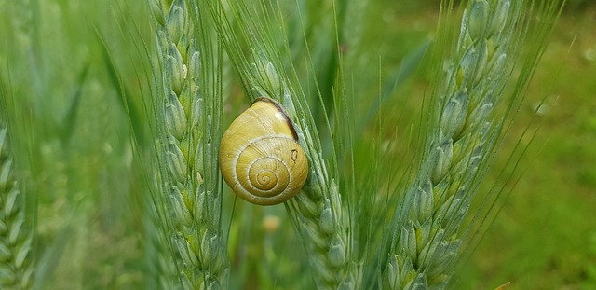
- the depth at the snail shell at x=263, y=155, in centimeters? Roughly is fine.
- The depth is 19 cm.
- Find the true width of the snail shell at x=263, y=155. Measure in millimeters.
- Probably around 22 mm.
